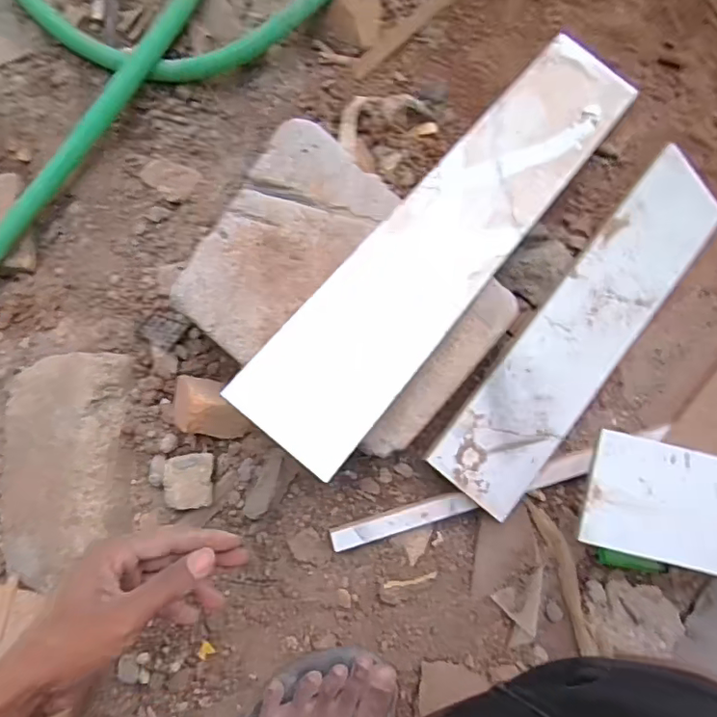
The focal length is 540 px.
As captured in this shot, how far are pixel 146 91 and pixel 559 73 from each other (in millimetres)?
398

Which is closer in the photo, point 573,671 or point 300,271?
point 573,671

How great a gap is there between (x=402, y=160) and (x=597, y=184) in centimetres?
19.9

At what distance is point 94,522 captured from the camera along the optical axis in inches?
17.31

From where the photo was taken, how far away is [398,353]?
1.382 ft

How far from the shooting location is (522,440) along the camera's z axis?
0.489 meters

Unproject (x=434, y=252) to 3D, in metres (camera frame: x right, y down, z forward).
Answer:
(0.063, -0.088, 0.449)

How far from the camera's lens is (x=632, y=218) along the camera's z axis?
0.506 metres

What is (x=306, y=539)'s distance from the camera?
0.496 metres

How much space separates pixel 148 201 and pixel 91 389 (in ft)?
0.617

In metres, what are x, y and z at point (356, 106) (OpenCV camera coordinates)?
(-0.002, -0.237, 0.509)

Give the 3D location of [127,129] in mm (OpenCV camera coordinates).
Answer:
(-222, -220, 519)

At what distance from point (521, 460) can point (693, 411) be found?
192mm

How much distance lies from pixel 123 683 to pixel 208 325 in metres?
0.325

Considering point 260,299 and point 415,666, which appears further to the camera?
point 415,666

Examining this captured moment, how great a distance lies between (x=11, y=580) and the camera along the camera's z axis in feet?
1.454

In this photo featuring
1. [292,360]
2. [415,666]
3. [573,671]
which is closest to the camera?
[573,671]

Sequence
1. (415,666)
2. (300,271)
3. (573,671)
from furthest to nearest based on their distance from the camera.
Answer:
(415,666), (300,271), (573,671)

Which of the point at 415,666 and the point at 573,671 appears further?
the point at 415,666

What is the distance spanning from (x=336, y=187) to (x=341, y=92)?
0.141 meters

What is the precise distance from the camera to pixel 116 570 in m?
0.354

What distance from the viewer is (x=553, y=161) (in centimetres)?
49.9

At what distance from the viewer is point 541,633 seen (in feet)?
1.656
